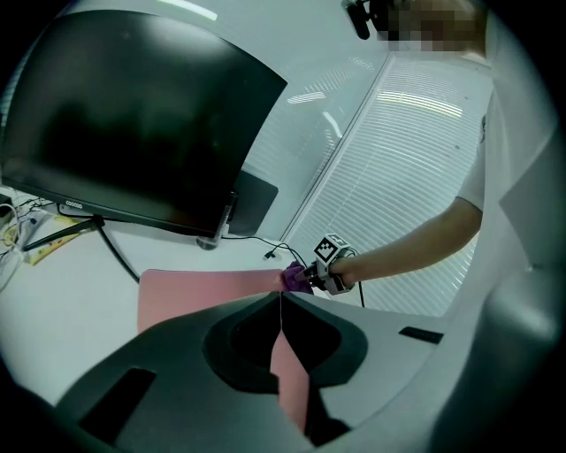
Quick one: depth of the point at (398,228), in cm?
40

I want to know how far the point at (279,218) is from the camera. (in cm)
67

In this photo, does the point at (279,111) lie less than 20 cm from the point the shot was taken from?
no

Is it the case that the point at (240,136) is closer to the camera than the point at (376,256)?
yes

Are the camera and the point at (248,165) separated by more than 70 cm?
no

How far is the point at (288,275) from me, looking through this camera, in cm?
44

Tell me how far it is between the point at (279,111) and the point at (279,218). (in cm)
47

